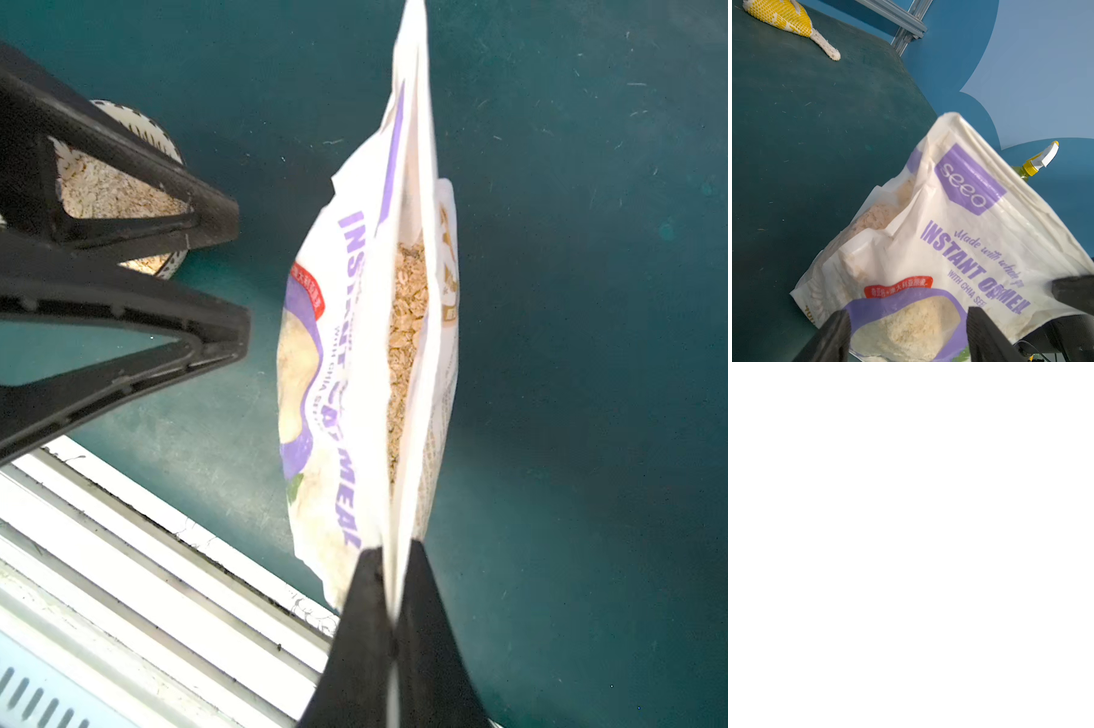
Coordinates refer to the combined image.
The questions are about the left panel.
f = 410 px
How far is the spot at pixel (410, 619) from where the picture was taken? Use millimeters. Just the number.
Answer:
72
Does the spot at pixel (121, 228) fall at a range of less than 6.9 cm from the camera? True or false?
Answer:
false
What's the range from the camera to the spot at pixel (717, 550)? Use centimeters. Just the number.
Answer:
28.0
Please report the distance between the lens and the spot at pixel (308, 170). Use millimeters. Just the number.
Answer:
294
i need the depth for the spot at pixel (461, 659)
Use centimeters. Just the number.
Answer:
6.4
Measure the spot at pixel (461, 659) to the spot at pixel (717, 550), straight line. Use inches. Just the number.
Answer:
12.8
